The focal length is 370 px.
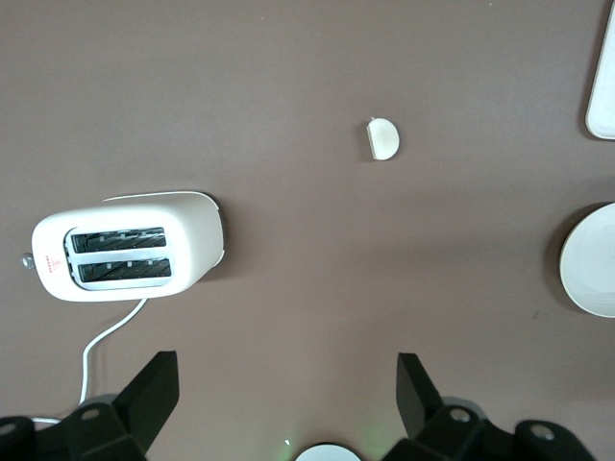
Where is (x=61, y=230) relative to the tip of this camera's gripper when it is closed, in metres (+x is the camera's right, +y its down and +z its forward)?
(-0.327, -0.067, 0.337)

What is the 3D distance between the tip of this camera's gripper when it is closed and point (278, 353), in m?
0.547

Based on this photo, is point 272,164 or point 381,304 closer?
point 272,164

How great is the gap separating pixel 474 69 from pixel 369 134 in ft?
0.626

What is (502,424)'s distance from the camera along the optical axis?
0.698 metres

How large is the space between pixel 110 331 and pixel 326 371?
407 millimetres

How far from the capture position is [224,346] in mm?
688

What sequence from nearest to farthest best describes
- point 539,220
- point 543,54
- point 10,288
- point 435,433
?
point 435,433 < point 543,54 < point 539,220 < point 10,288

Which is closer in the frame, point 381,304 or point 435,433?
point 435,433

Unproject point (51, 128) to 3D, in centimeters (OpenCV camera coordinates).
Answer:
(-43.4, -17.8, 61.8)

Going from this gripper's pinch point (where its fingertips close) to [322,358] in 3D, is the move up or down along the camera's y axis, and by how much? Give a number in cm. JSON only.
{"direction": "down", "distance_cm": 16.6}

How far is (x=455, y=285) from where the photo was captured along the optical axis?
64.6 centimetres

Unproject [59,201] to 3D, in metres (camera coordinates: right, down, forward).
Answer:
(-0.438, -0.058, 0.644)

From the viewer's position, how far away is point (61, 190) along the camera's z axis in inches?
25.19

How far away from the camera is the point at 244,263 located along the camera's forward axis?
653 millimetres

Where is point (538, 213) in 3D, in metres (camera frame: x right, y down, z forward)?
(0.380, -0.035, 0.615)

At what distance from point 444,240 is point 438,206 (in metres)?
0.059

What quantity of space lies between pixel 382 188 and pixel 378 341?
0.275 metres

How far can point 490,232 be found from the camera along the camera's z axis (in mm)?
625

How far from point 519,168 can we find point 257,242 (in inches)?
17.74

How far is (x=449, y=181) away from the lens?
0.610 meters

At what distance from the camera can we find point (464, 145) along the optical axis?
0.597 metres

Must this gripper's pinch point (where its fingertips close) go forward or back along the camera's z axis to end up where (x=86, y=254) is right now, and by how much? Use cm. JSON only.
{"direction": "forward", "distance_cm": 35.7}

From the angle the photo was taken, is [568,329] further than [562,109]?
Yes

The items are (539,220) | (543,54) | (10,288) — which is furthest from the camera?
(10,288)

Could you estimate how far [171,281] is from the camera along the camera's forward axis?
20.29 inches

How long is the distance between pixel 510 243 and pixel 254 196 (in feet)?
1.447
